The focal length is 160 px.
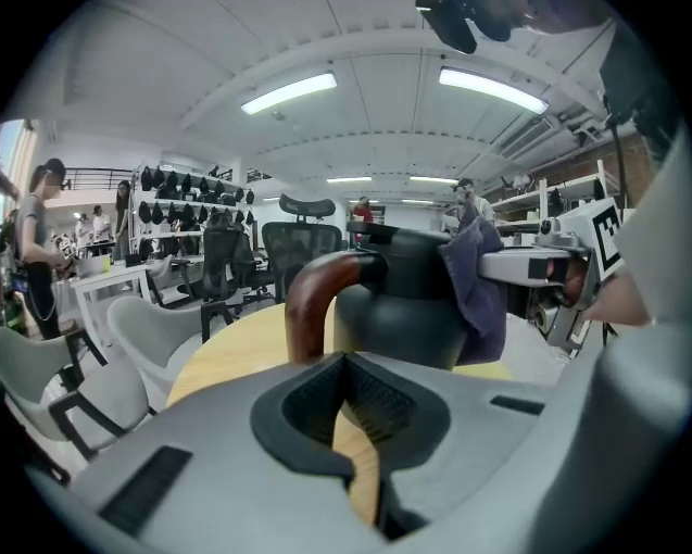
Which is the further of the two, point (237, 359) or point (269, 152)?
point (269, 152)

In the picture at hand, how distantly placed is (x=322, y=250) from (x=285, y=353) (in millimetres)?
841

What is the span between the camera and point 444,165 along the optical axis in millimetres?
3192

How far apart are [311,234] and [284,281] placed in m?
0.356

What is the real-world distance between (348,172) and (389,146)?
6.049 ft

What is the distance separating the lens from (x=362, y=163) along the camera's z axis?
370.2 cm

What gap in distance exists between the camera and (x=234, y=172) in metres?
2.735

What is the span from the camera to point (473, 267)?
11.5 cm

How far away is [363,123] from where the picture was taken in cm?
210.8

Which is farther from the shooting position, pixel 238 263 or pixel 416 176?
pixel 416 176

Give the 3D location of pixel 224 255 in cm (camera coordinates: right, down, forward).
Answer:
(-118.5, -20.2, 137.1)

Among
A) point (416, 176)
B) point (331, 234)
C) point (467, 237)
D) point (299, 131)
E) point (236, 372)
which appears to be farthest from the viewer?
point (416, 176)

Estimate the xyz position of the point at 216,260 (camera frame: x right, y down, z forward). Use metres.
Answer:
(-1.205, -0.152, 1.288)

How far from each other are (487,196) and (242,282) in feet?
20.428

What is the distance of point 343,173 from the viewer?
14.328 feet

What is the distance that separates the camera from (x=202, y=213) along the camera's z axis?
71.98 inches

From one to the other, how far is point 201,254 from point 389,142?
152.31 inches

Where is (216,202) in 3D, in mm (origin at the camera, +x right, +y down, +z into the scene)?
(-2083, -1192, 2083)

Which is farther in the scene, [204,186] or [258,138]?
[258,138]

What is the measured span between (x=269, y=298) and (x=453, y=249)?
222.5cm

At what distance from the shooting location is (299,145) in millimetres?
2774

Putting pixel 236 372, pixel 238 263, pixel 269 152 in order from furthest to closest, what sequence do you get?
1. pixel 269 152
2. pixel 238 263
3. pixel 236 372

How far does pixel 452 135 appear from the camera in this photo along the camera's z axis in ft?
6.652
